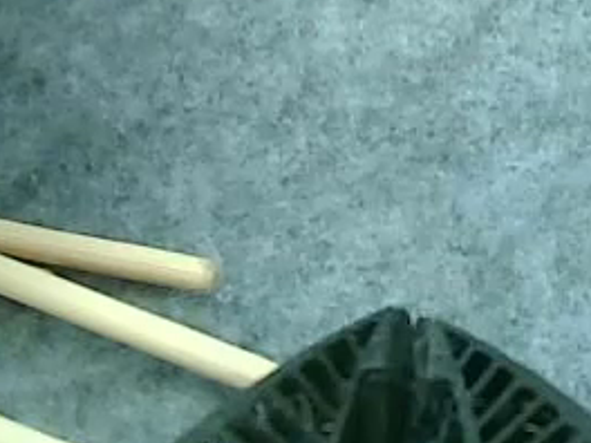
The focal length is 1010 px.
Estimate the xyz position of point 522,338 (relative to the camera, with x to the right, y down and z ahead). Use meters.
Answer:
(0.036, 0.019, 0.160)

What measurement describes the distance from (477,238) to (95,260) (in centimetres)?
6.4

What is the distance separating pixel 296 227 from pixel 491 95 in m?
0.04

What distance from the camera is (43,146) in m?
0.19

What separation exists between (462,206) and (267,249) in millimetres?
34

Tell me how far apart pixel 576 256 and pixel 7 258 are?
94 mm

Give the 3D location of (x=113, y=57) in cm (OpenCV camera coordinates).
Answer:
(-3.3, -3.1, 19.3)

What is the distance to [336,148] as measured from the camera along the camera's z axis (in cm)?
17.7

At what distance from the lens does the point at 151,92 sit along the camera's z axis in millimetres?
189

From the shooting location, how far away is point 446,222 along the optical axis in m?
0.17

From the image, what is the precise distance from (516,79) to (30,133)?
0.288 ft

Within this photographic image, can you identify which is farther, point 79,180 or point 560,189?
point 79,180

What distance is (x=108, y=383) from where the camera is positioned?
0.17 meters

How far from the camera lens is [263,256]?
0.572 feet

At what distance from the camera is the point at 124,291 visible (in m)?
0.18

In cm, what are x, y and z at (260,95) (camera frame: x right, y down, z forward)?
(-0.6, -2.3, 18.4)

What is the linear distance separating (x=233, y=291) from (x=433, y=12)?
0.201 ft

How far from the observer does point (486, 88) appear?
17.4 centimetres

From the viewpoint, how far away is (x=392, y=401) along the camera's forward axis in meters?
0.12
